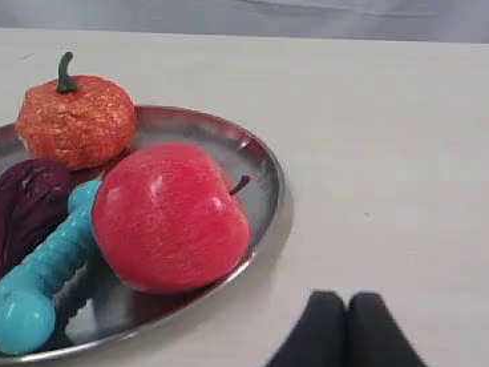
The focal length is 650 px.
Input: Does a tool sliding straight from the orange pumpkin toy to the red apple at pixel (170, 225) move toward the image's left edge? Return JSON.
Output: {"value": "no"}
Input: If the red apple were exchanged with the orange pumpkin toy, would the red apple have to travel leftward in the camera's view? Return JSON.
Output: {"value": "yes"}
